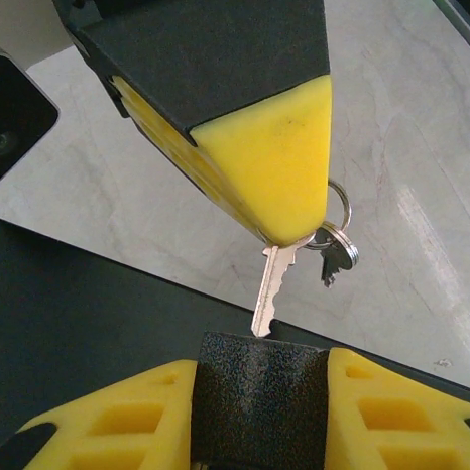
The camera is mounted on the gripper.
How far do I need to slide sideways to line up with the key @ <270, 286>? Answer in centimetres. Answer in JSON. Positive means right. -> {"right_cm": 0.3}
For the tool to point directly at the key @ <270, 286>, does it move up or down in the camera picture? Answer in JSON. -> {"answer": "up"}
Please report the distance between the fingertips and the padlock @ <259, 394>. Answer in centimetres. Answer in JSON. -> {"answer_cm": 0.8}
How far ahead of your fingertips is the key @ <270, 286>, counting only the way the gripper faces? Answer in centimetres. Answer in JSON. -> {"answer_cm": 1.5}
